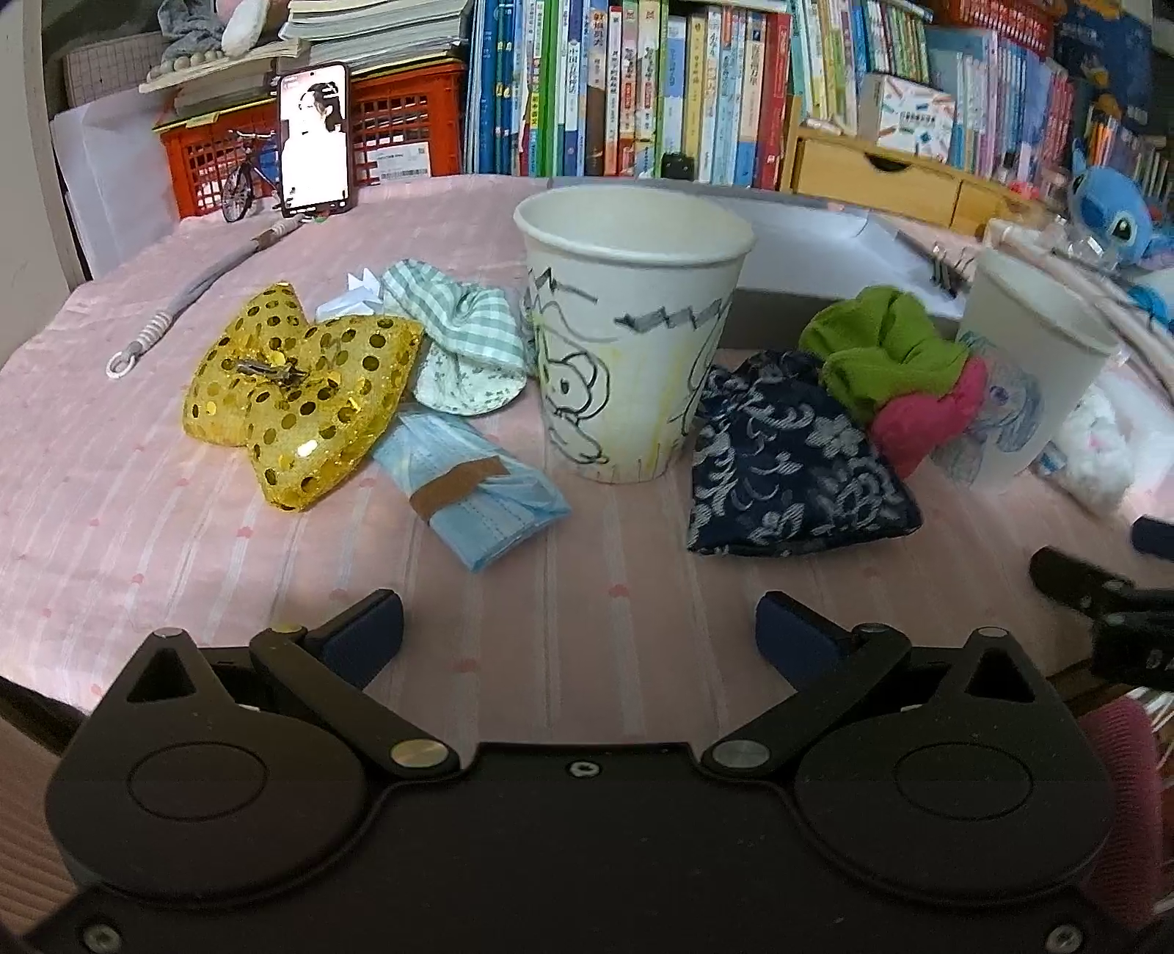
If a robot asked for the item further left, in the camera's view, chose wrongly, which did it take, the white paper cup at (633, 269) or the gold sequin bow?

the white paper cup

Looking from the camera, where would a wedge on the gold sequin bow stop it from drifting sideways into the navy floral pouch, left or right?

right

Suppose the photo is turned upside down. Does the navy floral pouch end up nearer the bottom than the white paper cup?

no

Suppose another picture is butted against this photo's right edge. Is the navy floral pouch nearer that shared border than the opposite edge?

yes

